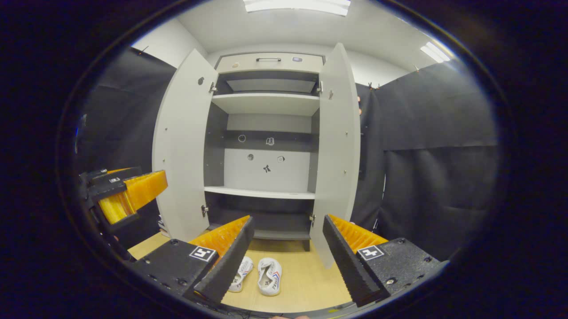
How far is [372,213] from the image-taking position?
1094 millimetres

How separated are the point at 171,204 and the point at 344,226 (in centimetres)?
46.0

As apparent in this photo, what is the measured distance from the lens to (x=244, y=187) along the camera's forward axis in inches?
32.34

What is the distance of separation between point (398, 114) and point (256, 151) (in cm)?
122.0

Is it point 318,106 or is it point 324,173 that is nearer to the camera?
point 324,173

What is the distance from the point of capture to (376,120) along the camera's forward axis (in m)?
1.074

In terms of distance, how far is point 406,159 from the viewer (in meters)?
0.839

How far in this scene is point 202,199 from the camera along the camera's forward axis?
1.672 ft

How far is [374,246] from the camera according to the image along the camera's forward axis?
0.215ft

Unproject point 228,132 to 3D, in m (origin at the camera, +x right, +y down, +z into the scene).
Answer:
(-0.340, -0.209, 0.798)

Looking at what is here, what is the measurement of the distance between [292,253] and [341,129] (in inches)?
25.31

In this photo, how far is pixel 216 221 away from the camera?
59.7 cm

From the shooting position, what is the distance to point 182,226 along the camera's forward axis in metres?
0.346

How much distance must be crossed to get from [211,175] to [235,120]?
0.407 metres

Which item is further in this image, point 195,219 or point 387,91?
point 387,91

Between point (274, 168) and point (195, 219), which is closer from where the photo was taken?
point (195, 219)

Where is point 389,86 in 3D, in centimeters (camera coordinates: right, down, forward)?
(100.6, -83.8, 87.1)
